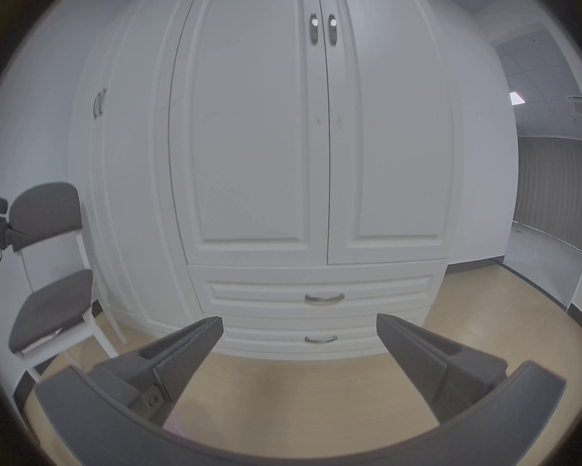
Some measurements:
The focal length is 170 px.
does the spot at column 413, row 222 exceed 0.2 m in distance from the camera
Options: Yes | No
Yes
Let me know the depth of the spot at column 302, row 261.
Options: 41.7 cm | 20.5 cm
41.7 cm
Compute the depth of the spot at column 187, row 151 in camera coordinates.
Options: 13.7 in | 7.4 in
13.7 in
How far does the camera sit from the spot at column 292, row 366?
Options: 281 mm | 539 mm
539 mm
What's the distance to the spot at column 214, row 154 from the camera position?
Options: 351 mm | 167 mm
351 mm
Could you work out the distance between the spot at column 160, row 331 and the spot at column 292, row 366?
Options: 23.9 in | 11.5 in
23.9 in
